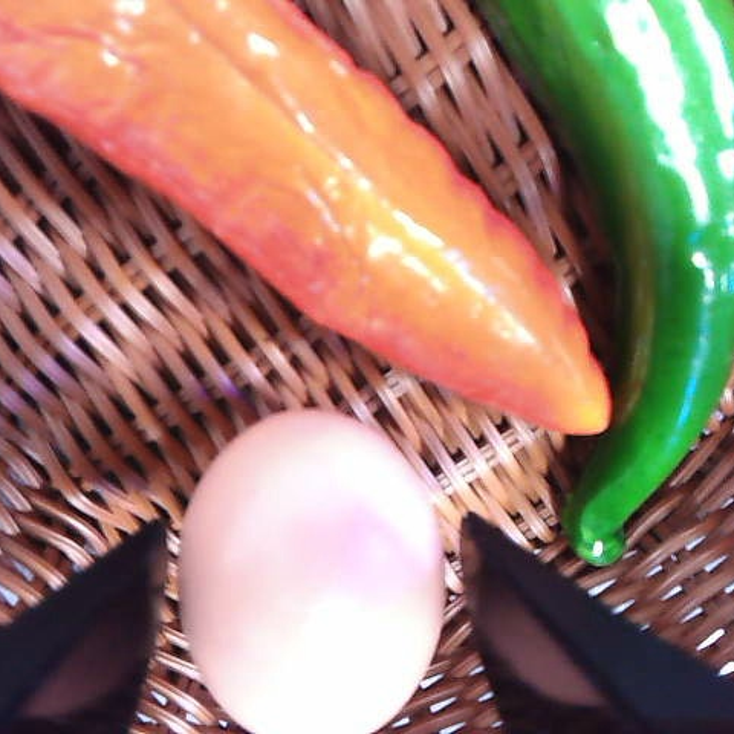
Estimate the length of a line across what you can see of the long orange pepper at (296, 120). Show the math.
Actual size ≈ 2.9 cm
Opposite edges: (217, 234), (344, 52)
Size in pixels = √((344 − 217)² + (234 − 52)²) = 222 px
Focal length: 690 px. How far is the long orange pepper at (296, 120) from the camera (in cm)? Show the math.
Depth = focal length × actual size ÷ size in pixels = 690 × 2.9 ÷ 222 = 9.0 cm
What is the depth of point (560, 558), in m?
0.143
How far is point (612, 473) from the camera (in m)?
0.123
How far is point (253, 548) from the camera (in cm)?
10.1
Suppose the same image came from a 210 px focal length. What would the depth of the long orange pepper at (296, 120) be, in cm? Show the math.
Depth = focal length × actual size ÷ size in pixels = 210 × 2.9 ÷ 222 = 2.7 cm
